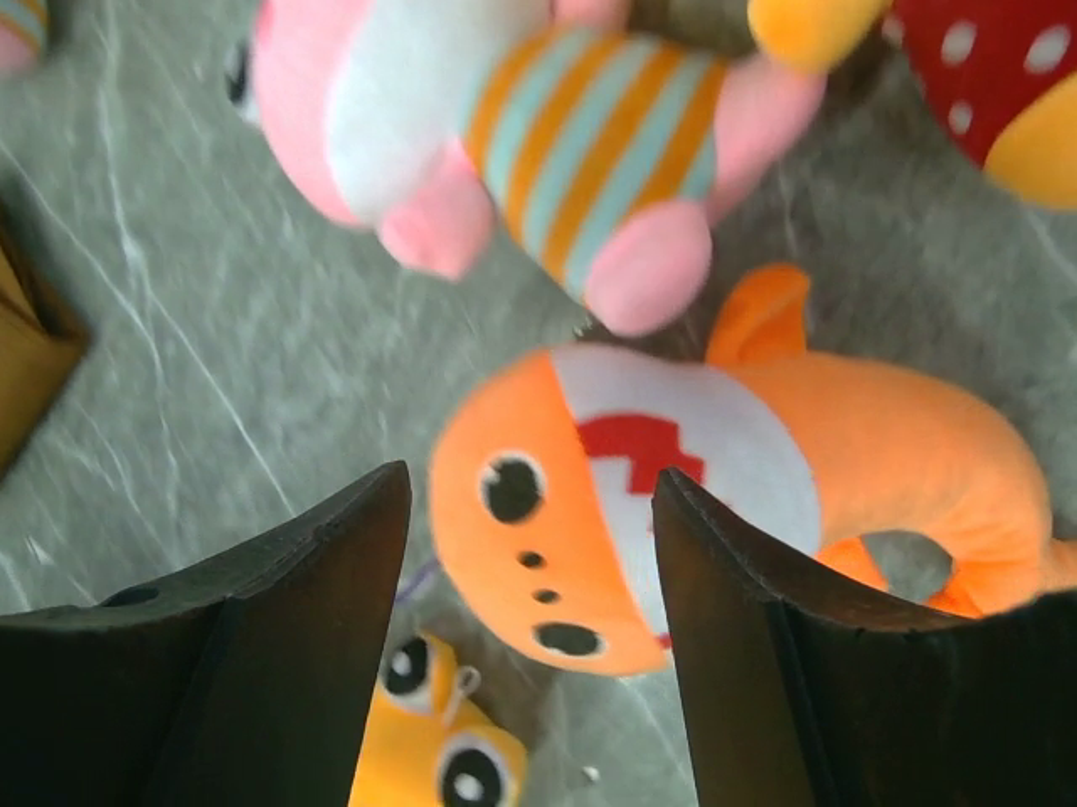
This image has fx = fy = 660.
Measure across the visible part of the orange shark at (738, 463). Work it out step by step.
Physical size ≈ 18.1 cm
Edges: (431, 515), (1003, 419)
Apparent size = √((1003 - 431)² + (515 - 419)²) = 580 px
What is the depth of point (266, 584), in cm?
8.1
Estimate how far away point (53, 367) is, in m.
0.369
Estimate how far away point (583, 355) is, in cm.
20.6
